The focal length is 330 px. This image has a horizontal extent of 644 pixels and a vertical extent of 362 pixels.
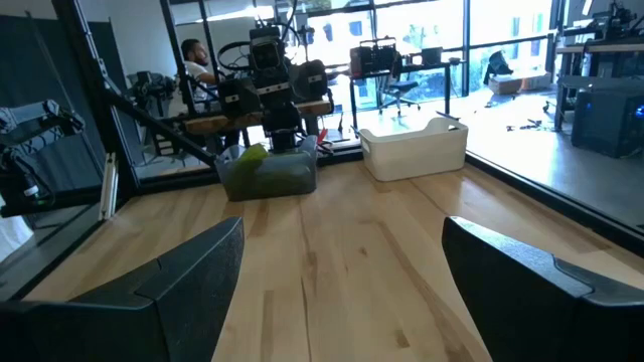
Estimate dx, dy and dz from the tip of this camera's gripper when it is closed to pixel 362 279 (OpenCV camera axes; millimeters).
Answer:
(39, 93, 265)

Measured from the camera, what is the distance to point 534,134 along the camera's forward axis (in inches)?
139.51

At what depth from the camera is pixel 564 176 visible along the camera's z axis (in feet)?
8.25

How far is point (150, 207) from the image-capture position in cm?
66.9

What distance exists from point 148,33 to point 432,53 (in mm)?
2871

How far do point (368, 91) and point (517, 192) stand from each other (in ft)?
10.66

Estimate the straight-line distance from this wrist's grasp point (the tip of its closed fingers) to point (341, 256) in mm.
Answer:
320

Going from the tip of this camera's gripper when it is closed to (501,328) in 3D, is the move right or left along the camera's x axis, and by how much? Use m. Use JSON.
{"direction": "right", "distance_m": 0.034}

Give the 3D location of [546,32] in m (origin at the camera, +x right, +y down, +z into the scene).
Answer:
(2.679, -1.754, 3.810)

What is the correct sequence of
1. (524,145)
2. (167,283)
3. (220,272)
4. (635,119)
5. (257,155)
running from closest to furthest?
(167,283)
(220,272)
(257,155)
(635,119)
(524,145)

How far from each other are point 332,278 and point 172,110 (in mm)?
2142

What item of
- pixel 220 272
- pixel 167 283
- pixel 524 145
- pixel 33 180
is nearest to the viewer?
pixel 167 283

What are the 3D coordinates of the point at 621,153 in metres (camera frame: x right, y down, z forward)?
(2.527, -0.237, 2.709)

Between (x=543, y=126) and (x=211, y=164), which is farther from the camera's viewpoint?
(x=543, y=126)

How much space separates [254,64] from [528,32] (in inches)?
177.68

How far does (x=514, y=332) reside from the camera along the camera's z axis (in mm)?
75

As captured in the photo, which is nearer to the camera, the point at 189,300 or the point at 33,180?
the point at 189,300

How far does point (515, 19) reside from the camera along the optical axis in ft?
12.54

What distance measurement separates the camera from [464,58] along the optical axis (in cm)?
397.3

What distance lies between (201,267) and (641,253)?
46.3cm

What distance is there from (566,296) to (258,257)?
411 millimetres

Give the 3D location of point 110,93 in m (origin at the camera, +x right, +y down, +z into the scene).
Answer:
(-0.436, -0.185, 0.676)

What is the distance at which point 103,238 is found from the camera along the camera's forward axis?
0.56 m

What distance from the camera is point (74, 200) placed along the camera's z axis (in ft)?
2.48

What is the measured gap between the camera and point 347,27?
11.476 ft

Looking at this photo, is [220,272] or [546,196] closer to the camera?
[220,272]

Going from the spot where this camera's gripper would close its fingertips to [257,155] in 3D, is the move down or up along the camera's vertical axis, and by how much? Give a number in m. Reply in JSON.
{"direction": "up", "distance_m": 0.068}
